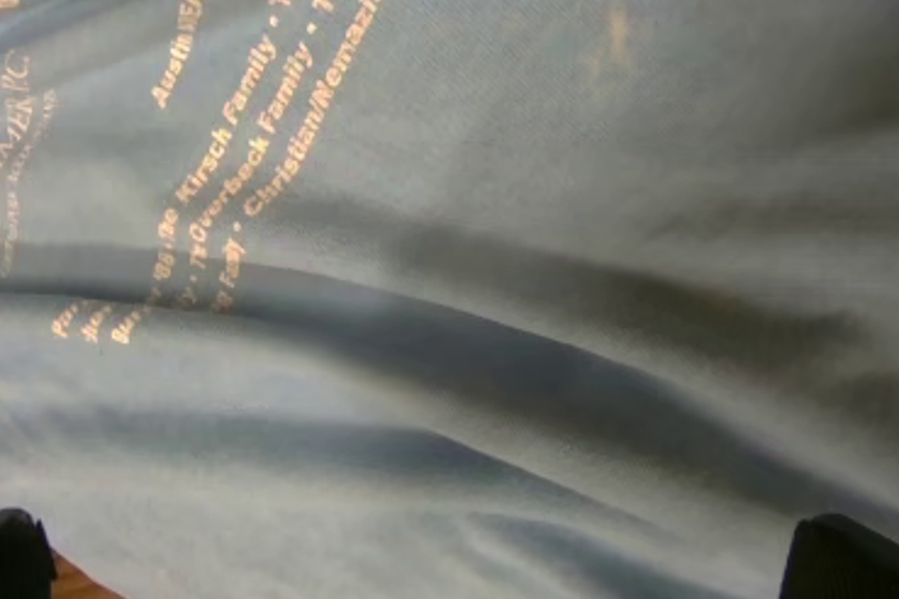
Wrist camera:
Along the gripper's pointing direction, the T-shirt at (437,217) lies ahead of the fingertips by 0.088 m.
